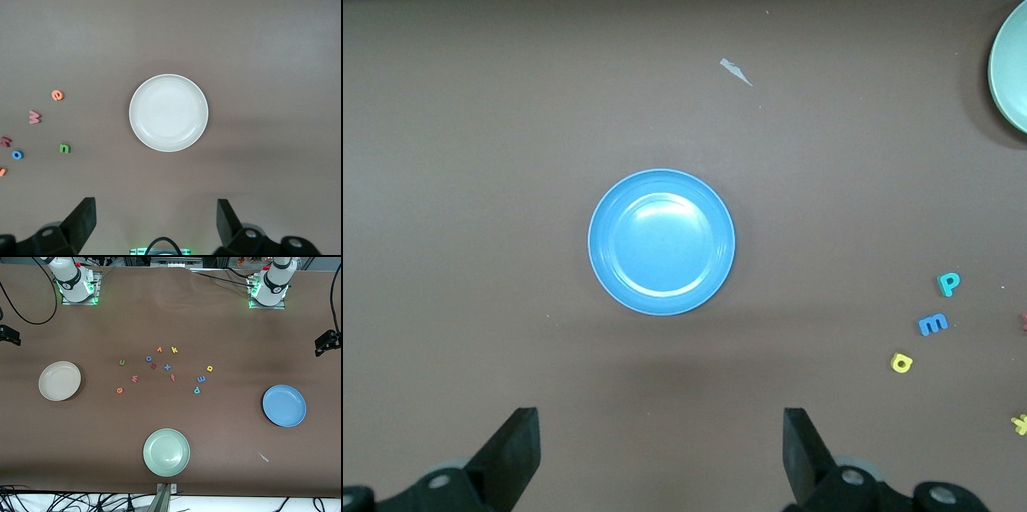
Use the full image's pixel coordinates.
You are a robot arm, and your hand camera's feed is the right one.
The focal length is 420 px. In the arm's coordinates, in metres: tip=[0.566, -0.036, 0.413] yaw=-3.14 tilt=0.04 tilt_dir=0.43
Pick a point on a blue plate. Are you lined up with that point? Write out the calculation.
Blue plate: pixel (662, 241)
Spot straight below the gripper: (694, 273)
Gap right in the image ≈ -0.043 m
Gap up in the image ≈ 0.045 m
Image right, in the arm's axes = (cos(yaw), sin(yaw)) = (cos(-3.14), sin(-3.14)) = (-1.000, -0.002)
Image up, in the arm's axes = (-sin(yaw), cos(yaw)) = (0.002, -1.000)
Move = gap right * image right + gap up * image up = -0.043 * (-1.000, -0.002) + 0.045 * (0.002, -1.000) = (0.043, -0.045) m
Target = tip + move = (0.566, -0.036) + (0.043, -0.045) = (0.609, -0.081) m
Length of the move = sqrt(0.043^2 + (-0.045)^2) = 0.062 m
Lined up (within 0.02 m)? 0.062 >= 0.02, so no
